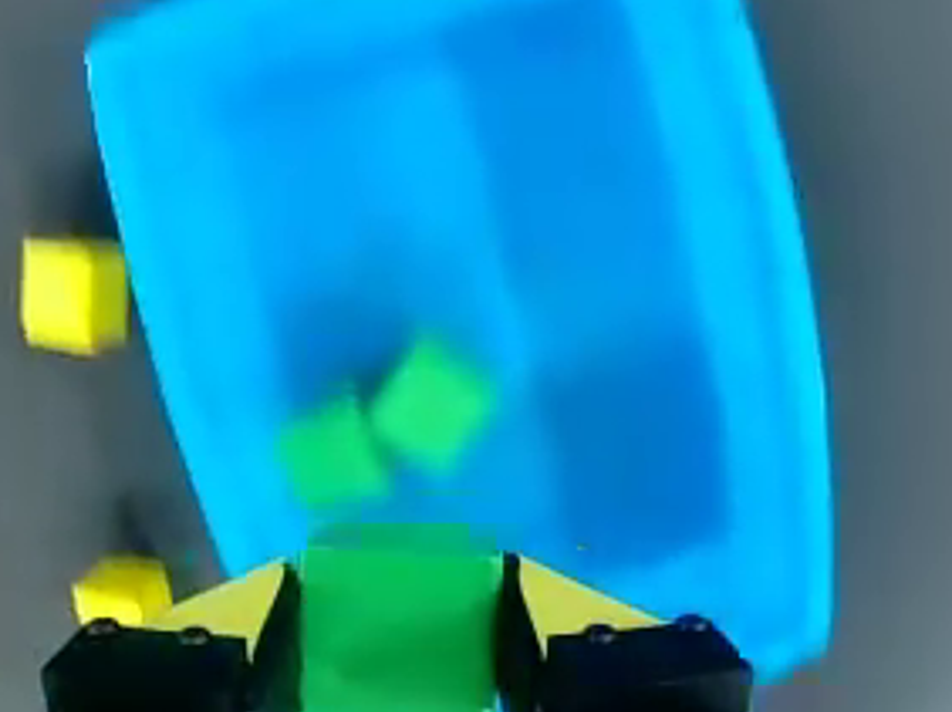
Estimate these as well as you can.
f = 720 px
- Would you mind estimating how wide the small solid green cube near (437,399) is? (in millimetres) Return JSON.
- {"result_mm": 31}
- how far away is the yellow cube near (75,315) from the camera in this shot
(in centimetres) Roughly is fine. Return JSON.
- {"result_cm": 23}
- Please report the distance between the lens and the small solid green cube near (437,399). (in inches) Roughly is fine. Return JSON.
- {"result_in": 8}
